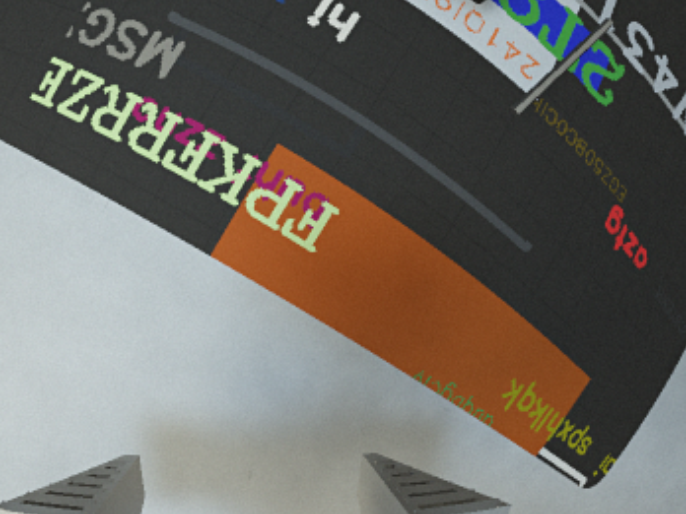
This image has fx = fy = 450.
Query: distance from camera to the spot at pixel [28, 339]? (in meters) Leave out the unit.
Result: 0.131
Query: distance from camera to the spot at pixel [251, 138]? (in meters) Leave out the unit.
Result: 0.139
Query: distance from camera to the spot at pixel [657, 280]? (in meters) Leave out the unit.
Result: 0.181
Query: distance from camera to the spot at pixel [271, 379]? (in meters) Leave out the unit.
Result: 0.151
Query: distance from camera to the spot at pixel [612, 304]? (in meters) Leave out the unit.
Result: 0.176
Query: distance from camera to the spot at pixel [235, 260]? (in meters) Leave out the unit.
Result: 0.143
